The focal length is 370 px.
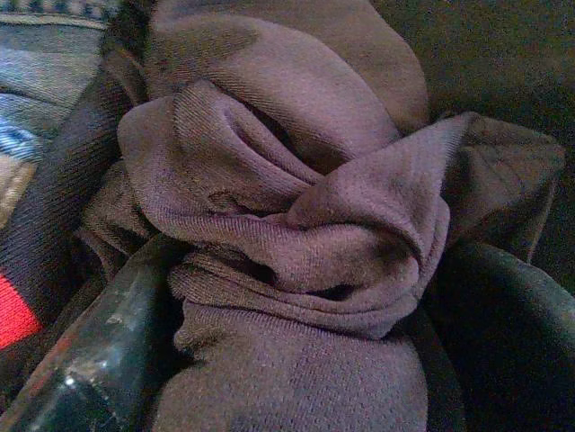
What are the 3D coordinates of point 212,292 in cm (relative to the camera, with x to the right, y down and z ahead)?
(-1.4, 1.4, 6.4)

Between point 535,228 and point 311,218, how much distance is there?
63mm

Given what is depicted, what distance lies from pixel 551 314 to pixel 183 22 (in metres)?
0.096

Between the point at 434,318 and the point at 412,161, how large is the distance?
3.9 centimetres

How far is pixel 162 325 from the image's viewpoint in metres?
0.065

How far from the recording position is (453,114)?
100 mm

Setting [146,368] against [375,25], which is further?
[375,25]

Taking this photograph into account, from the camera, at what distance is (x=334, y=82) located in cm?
8.0

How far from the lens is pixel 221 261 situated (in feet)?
0.219

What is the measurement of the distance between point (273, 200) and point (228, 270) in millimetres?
16

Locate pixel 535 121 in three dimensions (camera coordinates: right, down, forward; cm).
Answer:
(6.4, -2.5, 9.5)

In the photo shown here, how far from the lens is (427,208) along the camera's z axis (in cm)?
7.1

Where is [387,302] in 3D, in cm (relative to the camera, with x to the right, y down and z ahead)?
(1.7, 1.6, 6.6)

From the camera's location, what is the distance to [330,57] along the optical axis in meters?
0.083

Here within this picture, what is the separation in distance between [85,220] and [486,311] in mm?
90

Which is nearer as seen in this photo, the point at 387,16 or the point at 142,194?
the point at 142,194

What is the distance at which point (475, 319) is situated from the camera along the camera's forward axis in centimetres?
7.5

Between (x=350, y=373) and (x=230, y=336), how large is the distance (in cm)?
2.1

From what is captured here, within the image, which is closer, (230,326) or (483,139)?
(230,326)

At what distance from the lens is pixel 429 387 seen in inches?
2.94

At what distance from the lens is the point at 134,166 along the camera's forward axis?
7.5cm
